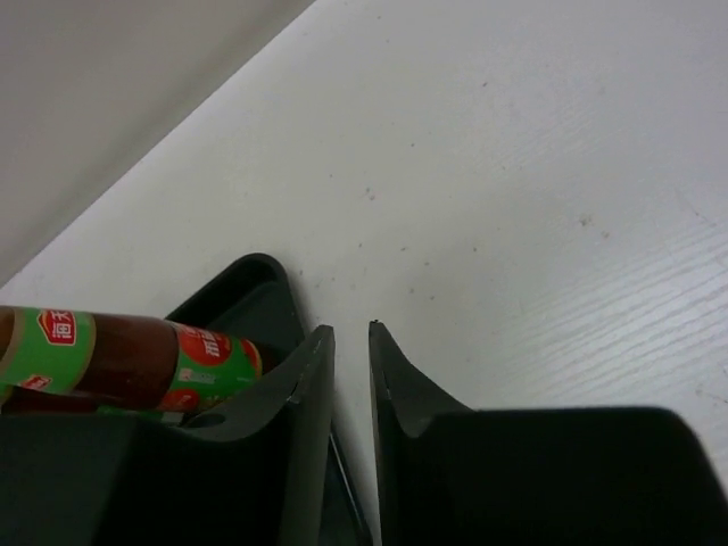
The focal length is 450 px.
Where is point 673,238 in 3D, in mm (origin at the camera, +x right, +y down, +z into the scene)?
(148, -19, 213)

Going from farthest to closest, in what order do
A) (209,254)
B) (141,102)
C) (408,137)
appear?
1. (141,102)
2. (209,254)
3. (408,137)

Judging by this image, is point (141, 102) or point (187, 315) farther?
point (141, 102)

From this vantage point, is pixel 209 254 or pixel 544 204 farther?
pixel 209 254

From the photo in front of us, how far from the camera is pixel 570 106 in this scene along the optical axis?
262mm

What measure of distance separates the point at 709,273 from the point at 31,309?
311 millimetres

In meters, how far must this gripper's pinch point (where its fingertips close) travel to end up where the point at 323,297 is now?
0.169

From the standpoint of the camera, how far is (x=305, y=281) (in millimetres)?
329

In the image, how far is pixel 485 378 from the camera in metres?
0.240

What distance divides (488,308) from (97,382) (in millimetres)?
207

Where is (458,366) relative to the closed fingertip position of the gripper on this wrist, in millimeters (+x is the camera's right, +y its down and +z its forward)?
(57, 31, 101)

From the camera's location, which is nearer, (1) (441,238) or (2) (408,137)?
(1) (441,238)

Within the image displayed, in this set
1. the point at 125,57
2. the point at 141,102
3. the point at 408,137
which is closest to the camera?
the point at 408,137

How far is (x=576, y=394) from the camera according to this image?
8.46 inches

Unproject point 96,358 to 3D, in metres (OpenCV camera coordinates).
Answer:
(-0.132, 0.040, 0.216)

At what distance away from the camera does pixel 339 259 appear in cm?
31.8

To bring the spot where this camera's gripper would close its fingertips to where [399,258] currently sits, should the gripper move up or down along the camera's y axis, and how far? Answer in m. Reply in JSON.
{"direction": "up", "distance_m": 0.031}

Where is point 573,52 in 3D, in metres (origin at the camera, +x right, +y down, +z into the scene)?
(0.127, -0.137, 0.271)

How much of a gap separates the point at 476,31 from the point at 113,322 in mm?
302

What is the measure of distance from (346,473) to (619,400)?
14.9cm

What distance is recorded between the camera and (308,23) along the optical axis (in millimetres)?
429

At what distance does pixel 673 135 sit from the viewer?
0.227 meters

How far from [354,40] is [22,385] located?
34.6 cm

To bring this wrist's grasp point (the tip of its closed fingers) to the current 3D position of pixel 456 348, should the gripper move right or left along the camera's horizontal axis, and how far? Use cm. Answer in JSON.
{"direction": "right", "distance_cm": 5.6}

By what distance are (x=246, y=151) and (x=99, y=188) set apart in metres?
0.275

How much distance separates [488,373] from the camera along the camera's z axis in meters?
0.240

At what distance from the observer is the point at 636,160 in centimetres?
23.3
